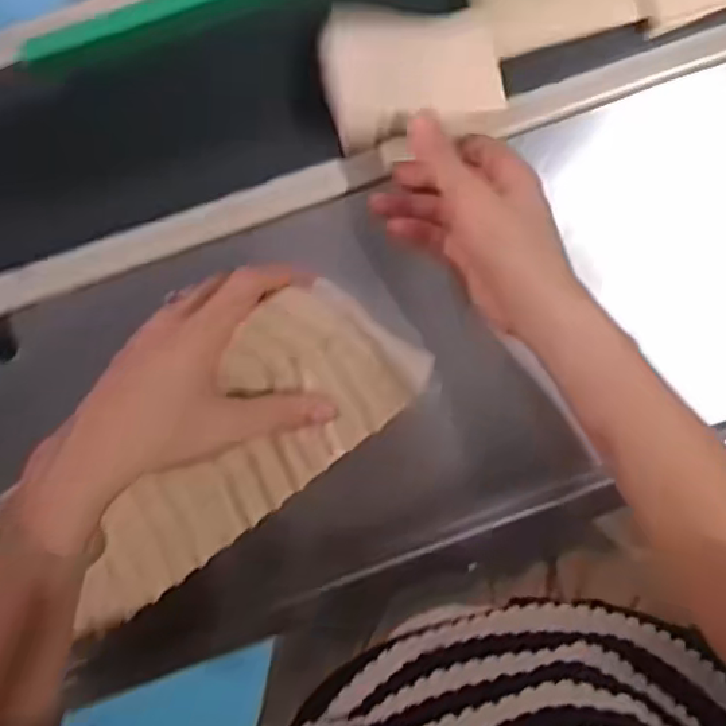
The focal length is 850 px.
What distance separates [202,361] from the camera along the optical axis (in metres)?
0.45

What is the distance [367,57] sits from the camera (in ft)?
1.55

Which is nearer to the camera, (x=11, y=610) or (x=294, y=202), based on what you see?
(x=11, y=610)

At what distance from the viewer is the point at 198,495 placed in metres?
0.49

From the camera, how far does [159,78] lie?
0.67m

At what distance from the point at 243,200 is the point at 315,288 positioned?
105 millimetres

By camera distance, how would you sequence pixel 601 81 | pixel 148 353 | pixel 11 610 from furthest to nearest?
pixel 601 81, pixel 148 353, pixel 11 610

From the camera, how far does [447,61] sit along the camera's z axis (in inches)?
19.33

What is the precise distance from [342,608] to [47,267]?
0.993 ft

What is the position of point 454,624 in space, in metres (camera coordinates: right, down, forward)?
(0.049, 0.137, 0.460)

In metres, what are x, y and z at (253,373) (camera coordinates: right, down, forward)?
(-0.059, 0.005, 0.469)

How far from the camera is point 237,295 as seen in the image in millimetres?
466

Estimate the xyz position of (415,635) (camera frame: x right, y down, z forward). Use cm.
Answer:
(2.9, 14.4, 46.7)

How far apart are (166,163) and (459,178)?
0.36m

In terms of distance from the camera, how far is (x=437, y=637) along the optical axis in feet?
1.49

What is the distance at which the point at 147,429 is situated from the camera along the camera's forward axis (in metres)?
0.43

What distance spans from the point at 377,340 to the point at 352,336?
1.5 centimetres

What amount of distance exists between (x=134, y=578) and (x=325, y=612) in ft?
0.52

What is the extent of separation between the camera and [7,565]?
409 mm

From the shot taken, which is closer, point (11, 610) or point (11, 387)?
point (11, 610)

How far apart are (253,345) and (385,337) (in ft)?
0.26

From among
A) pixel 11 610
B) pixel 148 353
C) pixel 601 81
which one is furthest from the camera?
pixel 601 81

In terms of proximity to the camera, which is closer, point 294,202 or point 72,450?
point 72,450
